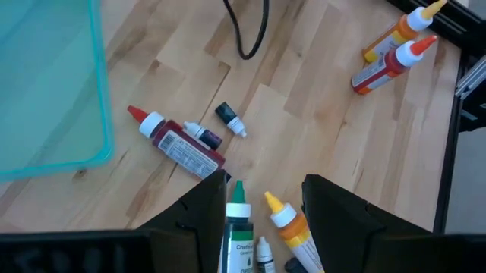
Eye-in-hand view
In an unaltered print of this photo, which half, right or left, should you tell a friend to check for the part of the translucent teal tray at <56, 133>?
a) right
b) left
b

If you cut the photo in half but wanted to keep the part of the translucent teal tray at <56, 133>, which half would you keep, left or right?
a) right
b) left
b

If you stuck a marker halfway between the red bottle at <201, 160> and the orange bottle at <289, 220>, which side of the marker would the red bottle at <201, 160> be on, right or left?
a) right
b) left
b

